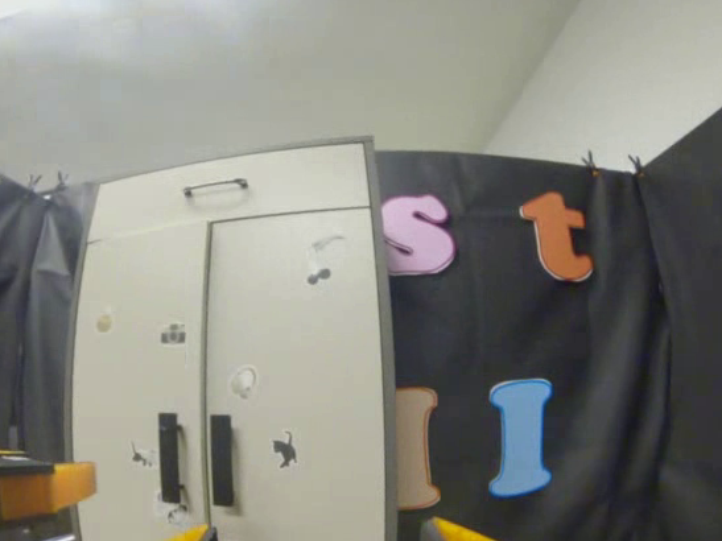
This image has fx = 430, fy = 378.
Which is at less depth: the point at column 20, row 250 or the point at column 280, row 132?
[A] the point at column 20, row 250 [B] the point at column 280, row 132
A

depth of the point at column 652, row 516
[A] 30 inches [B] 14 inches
A

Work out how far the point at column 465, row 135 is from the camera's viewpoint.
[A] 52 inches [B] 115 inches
B

